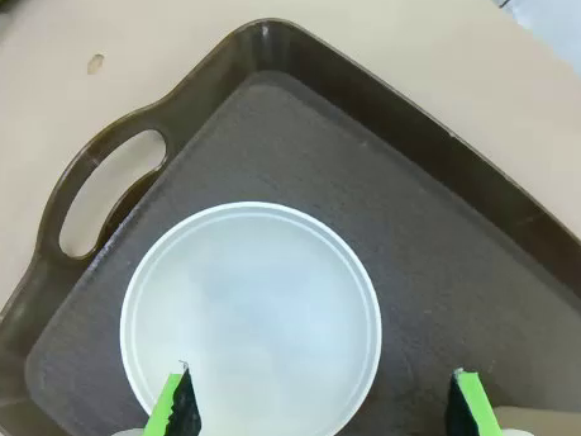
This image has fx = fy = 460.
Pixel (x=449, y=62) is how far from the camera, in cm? Maybe 29.8cm.
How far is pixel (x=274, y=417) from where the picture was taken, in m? I'd say 0.193m.
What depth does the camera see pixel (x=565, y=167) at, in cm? Pixel (x=565, y=167) sits about 28.8cm away.
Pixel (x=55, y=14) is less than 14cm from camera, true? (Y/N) N
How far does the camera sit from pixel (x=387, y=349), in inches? It's about 9.6in away.
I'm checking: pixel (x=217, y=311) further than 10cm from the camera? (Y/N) Y
